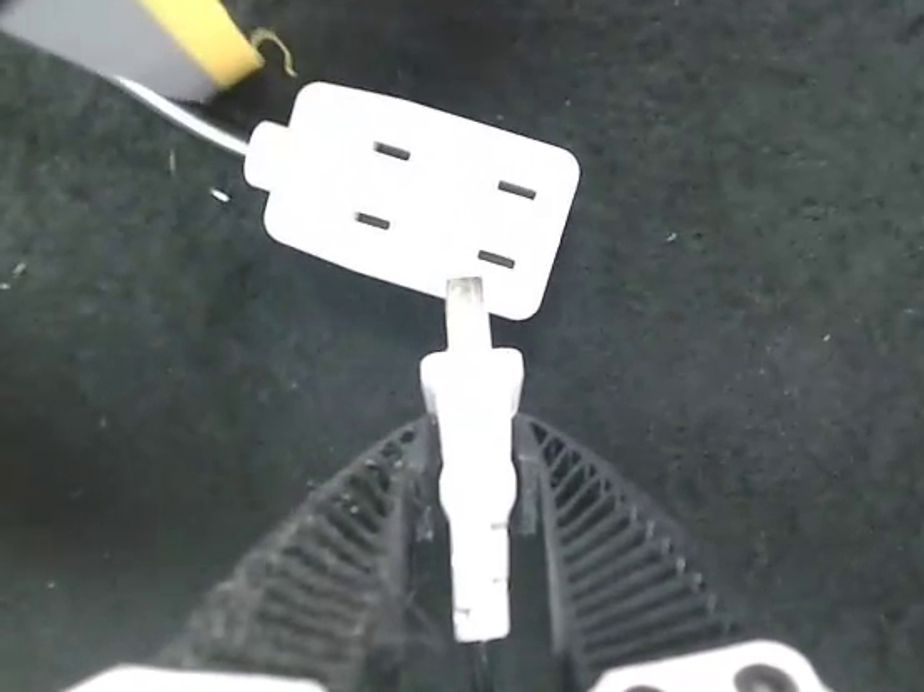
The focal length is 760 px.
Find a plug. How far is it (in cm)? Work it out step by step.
Position in the image: (471, 394)
Endpoints: (472, 284), (472, 641)
Size in the image = 641 - 284 = 357 px
Physical size ~ 5.7 cm
Distance from the camera = focal length * physical size / size in the image = 760 * 5.7 / 357 = 12.1 cm
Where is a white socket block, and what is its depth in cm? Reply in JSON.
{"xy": [419, 204], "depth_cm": 12.8}
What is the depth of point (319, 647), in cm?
8.1
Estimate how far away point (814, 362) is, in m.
0.147
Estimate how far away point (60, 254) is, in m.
0.143
